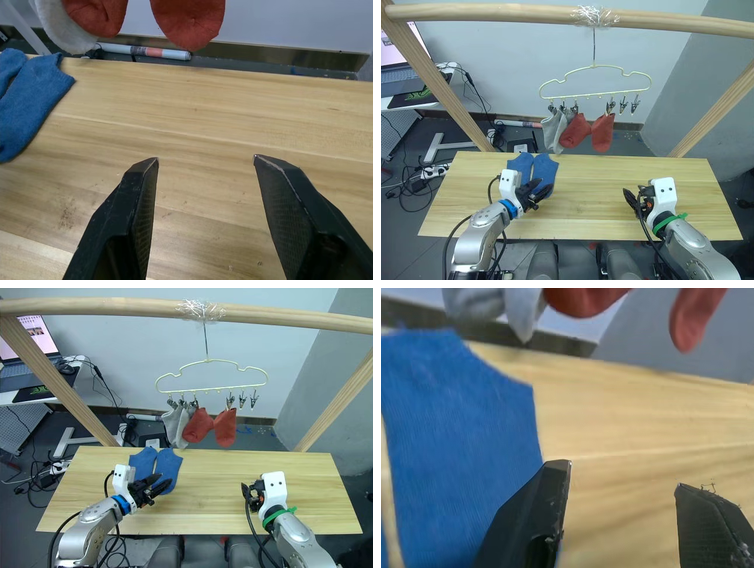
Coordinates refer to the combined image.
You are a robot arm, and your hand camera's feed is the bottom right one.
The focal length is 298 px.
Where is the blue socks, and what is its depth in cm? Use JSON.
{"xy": [448, 460], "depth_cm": 17.4}
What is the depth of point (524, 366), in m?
0.247
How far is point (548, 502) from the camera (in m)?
0.073
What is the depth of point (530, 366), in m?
0.250
